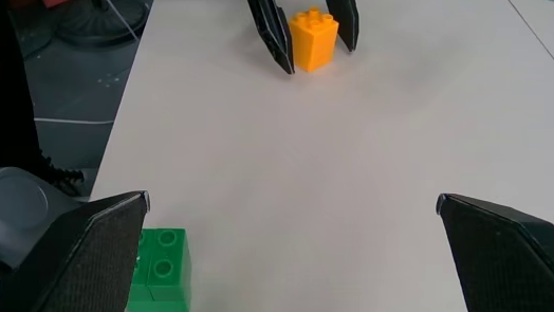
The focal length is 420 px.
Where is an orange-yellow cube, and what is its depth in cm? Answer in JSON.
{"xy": [312, 29], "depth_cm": 35.0}
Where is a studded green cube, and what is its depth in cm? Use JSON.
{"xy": [160, 288], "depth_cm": 20.0}
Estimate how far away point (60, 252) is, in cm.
6.5
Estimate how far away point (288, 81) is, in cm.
37.5
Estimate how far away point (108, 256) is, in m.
0.079
